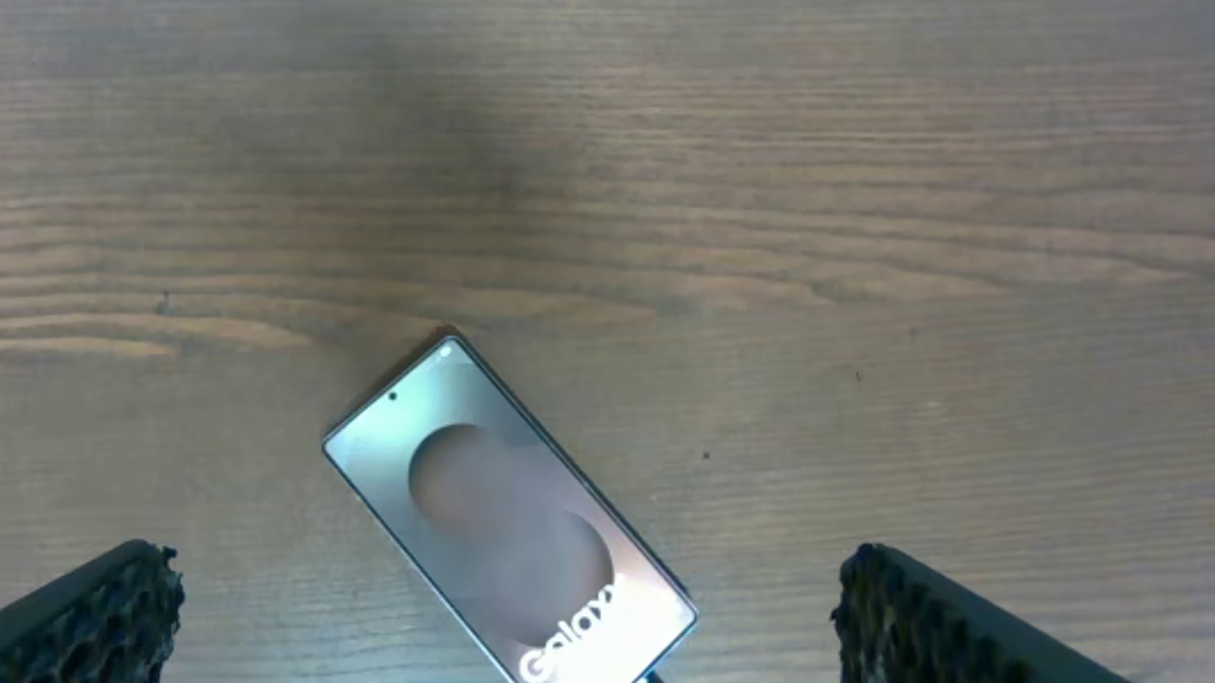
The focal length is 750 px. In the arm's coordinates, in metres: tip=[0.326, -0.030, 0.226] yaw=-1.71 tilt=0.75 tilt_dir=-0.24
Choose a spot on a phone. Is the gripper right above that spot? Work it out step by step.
Phone: at (572, 608)
Where the gripper would land: (464, 560)
Gap right in the image ≈ 0.045 m
Gap up in the image ≈ -0.019 m
Image right, in the arm's axes = (cos(yaw), sin(yaw)) = (cos(-1.71), sin(-1.71)) = (-0.139, -0.990)
Image up, in the arm's axes = (-sin(yaw), cos(yaw)) = (0.990, -0.139)
Move = gap right × image right + gap up × image up = 0.045 × (-0.139, -0.990) + (-0.019) × (0.990, -0.139) = (-0.025, -0.042) m
Goal = tip + move = (0.326, -0.030) + (-0.025, -0.042) = (0.301, -0.072) m
Distance to move = √((-0.025)² + (-0.042)²) = 0.049 m
Lined up (within 0.02 m)? 0.049 ≥ 0.02, so no
